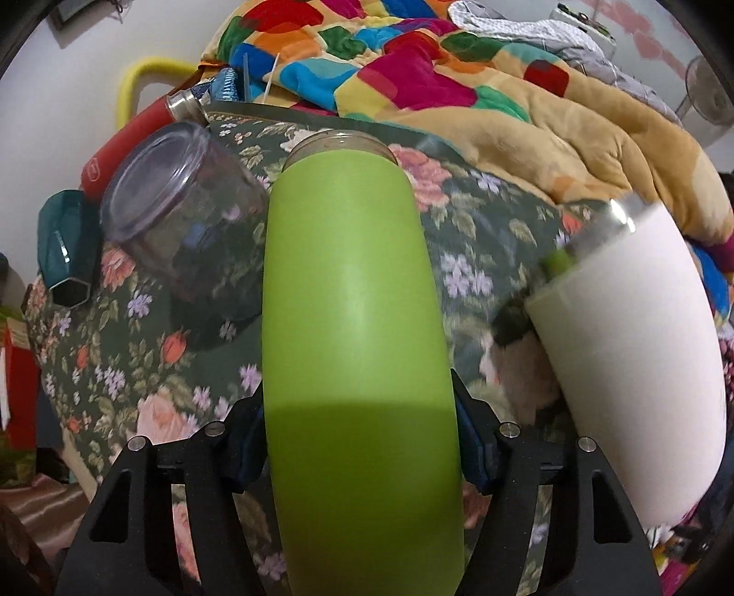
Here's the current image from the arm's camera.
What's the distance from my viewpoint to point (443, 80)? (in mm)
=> 318 mm
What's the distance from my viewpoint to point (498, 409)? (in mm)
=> 118 mm
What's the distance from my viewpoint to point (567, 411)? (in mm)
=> 112 mm
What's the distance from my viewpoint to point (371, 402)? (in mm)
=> 67 mm
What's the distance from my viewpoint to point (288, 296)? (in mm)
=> 80 mm
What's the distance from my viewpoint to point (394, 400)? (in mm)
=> 68 mm
